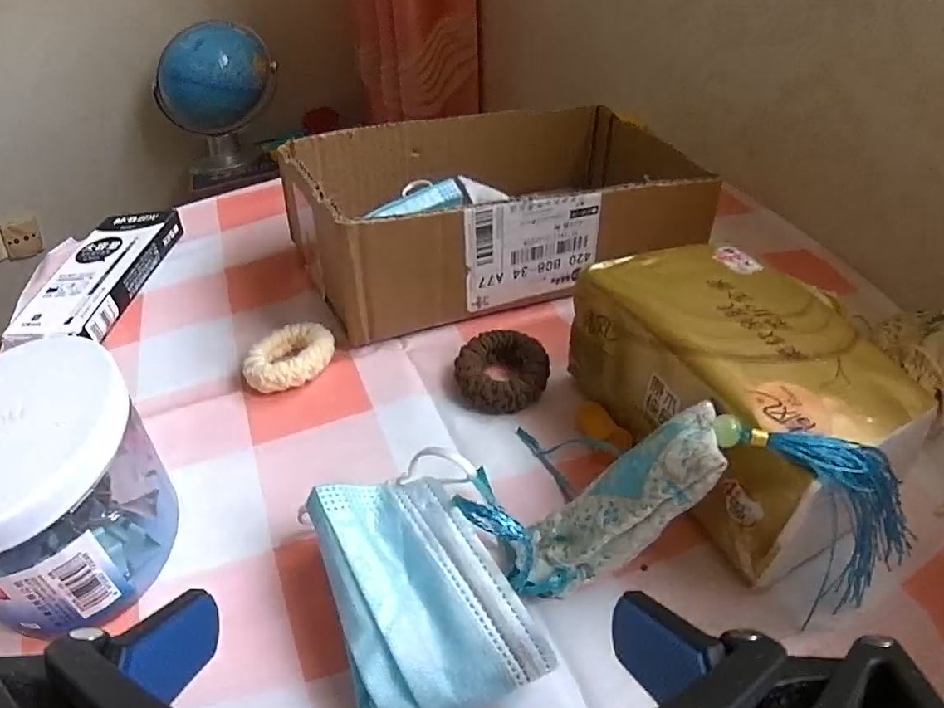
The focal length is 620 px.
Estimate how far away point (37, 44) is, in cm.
81.5
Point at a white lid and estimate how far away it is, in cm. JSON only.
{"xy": [33, 490], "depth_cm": 15.8}
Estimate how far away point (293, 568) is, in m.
0.22
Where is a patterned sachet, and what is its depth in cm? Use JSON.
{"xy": [622, 497], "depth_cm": 17.2}
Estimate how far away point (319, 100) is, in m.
1.11
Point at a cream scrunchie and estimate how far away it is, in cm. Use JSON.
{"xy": [290, 358], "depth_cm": 28.8}
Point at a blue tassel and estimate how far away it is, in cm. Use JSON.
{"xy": [853, 490], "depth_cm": 15.1}
